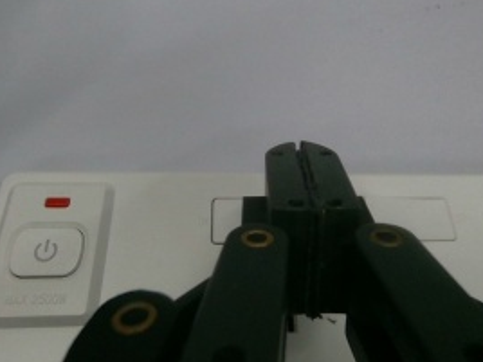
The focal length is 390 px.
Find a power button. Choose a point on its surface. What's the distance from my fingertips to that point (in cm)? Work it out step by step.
Where the fingertips would meet: at (291, 179), depth ≈ 11.4 cm
Power button: at (45, 251), depth ≈ 10.3 cm
Forward = object depth − fingertip depth = 10.3 − 11.4 = -1.1 cm
Right of the fingertips ≈ -6.6 cm
Down from the fingertips ≈ 1.9 cm
Distance = √(forward² + right² + down²) = √((-1.1)² + (-6.6)² + 1.9²) = 7.0 cm
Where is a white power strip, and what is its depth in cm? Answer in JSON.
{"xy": [96, 236], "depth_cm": 10.7}
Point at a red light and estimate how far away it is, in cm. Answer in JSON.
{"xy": [54, 202], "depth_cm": 11.0}
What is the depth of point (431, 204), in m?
0.123
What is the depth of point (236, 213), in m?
0.115
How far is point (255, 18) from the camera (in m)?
0.189
